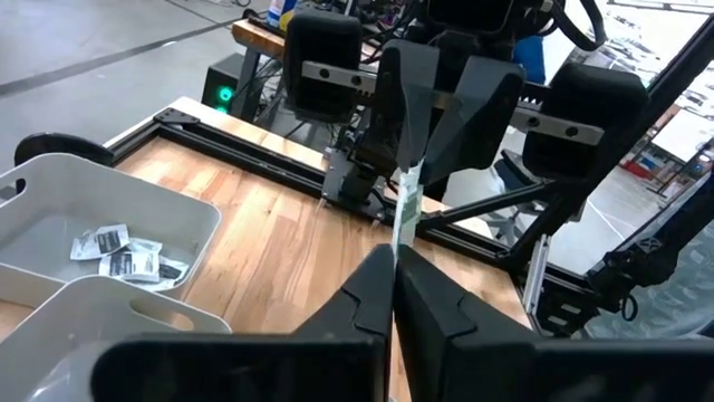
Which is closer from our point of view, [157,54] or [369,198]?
[369,198]

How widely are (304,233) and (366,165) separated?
0.172m

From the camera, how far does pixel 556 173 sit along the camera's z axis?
0.212 m

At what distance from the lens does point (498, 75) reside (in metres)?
0.177

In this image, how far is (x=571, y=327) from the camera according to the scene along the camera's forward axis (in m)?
0.804

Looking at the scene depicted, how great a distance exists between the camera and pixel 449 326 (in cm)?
6.2

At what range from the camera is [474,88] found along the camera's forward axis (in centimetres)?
17.6

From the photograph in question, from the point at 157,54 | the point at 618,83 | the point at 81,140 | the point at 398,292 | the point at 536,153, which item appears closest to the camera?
the point at 398,292

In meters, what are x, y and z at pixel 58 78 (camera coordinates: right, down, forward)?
(-1.810, -0.751, 2.149)

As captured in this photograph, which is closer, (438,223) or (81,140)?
(81,140)

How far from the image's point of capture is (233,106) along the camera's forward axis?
68.32 inches

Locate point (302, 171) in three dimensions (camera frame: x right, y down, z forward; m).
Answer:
(-0.111, -0.064, 0.714)

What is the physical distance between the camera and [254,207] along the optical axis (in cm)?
58.7

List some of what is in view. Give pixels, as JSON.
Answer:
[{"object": "strip packet", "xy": [407, 207]}]

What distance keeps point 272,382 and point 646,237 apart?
3.074 ft

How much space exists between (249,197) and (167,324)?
30.6cm

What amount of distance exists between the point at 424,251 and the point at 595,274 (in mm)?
439

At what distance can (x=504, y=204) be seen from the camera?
673 mm
